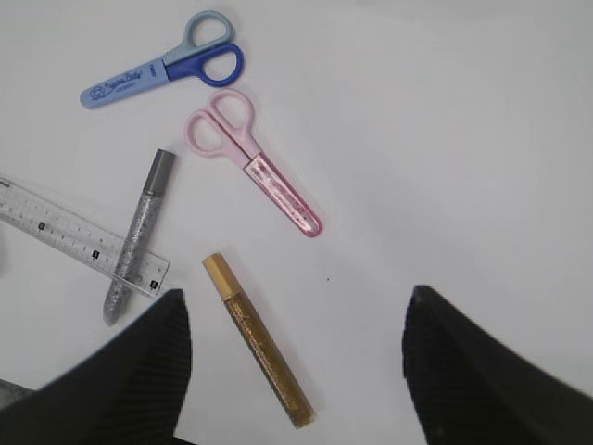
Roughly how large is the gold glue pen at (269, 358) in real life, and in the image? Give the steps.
Real size: about 12.7 cm
Edge pixels: (211, 256), (307, 424)
Size in the image = sqrt((307 - 211)^2 + (424 - 256)^2) = 193 px
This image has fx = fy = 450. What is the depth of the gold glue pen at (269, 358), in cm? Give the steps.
Depth = focal length * real size / size in the image = 450 * 12.7 / 193 = 29.6 cm
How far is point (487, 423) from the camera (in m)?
0.07
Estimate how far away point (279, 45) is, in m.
0.32
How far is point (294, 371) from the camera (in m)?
0.31
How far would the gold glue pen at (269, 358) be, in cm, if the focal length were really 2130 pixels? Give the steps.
Depth = focal length * real size / size in the image = 2130 * 12.7 / 193 = 140.2 cm
